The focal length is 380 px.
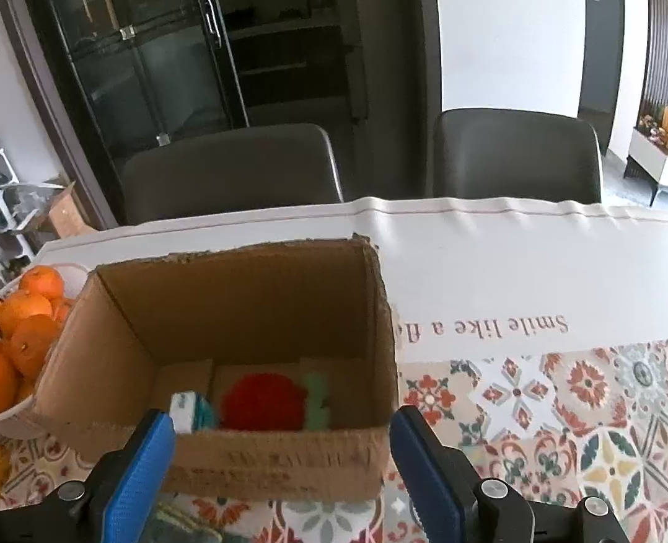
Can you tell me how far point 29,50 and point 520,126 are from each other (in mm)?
1674

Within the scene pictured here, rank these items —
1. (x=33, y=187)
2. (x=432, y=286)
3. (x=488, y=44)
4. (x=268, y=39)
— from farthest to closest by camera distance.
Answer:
(x=268, y=39) > (x=33, y=187) > (x=488, y=44) > (x=432, y=286)

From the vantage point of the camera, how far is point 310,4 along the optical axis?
8.339 feet

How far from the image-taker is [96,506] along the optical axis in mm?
59

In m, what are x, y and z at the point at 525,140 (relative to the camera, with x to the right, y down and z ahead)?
(0.351, -0.241, 0.602)

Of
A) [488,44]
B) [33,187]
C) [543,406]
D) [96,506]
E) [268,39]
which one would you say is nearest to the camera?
[96,506]

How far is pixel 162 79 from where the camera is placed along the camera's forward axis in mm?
1247

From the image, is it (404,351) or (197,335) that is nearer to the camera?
(197,335)

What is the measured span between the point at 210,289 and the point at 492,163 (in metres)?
0.535

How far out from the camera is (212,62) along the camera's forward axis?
122.1cm

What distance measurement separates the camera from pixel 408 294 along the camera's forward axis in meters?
0.439

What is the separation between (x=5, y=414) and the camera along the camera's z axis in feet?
0.826

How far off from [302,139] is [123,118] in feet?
4.023

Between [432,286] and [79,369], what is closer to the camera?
[79,369]

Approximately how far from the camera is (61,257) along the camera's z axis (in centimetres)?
57.2

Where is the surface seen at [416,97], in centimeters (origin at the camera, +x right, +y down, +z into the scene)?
(35.5, -72.2, 144.5)

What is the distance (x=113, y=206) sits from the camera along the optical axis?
161.7cm

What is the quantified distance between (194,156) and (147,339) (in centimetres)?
35.1

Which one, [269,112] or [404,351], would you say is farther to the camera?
[269,112]

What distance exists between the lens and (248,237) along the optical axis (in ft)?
1.789

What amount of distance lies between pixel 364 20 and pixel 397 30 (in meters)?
0.129

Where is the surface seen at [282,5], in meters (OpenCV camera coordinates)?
(-0.325, -2.181, 2.541)

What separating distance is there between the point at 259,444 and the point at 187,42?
1449mm
